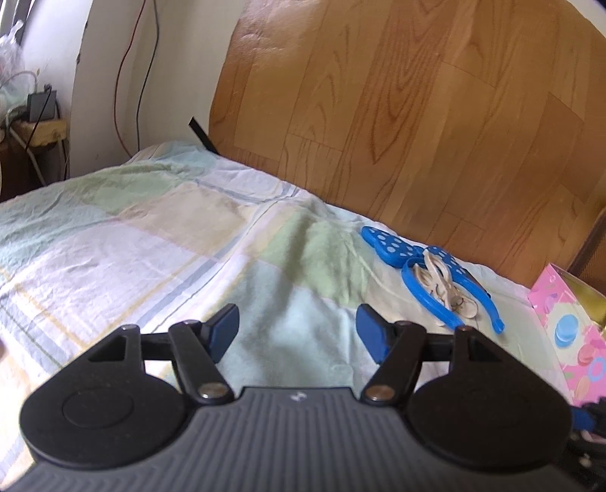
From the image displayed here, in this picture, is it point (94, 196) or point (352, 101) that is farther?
point (352, 101)

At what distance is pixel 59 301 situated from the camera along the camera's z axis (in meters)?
0.142

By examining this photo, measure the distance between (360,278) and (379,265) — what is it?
41 millimetres

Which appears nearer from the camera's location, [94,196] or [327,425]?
[327,425]

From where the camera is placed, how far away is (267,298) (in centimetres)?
20.2

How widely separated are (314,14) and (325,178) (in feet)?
0.851

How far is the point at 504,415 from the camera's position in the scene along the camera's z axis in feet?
0.137

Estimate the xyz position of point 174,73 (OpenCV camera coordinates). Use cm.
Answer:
(-22.2, -31.2, 41.4)

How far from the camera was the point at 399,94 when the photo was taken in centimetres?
33.2

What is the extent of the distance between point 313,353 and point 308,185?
308mm

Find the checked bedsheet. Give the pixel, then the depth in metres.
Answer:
(113,242), 0.217 metres

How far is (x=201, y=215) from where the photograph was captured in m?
0.301

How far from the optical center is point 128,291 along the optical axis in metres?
0.177

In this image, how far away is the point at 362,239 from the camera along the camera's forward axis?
336 mm

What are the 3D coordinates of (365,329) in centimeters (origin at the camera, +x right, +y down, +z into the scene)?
(3.2, 4.0, 12.4)

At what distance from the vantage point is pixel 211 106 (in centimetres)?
42.0

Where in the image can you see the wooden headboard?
[417, 114]

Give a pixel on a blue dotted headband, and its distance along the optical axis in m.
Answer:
[412,273], 0.259 m

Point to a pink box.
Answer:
[571,326]

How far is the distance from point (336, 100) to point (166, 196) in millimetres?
264
